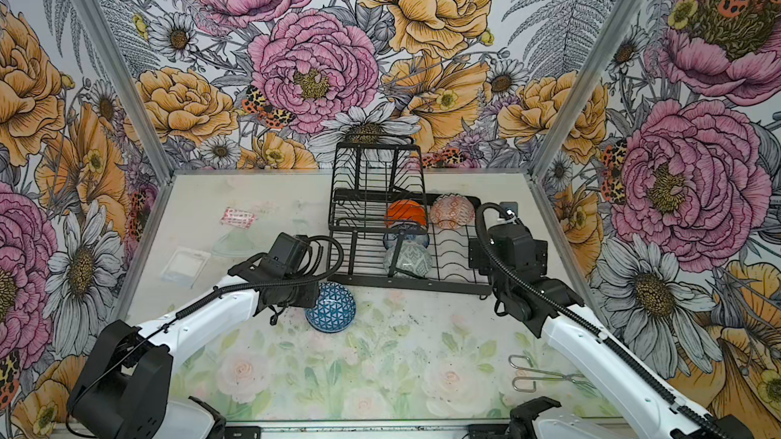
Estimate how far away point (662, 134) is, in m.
0.802
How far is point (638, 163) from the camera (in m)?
0.871
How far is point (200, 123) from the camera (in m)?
1.142
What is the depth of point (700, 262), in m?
0.723
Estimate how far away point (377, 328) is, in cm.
91.7
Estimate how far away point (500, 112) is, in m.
1.115
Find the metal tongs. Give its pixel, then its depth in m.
(510, 357), 0.868 m
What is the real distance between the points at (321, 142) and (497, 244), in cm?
69.1
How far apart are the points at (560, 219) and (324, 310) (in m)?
0.778
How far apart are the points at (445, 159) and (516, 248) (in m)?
0.695
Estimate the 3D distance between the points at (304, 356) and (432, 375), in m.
0.282
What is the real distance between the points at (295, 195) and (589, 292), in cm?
85.8
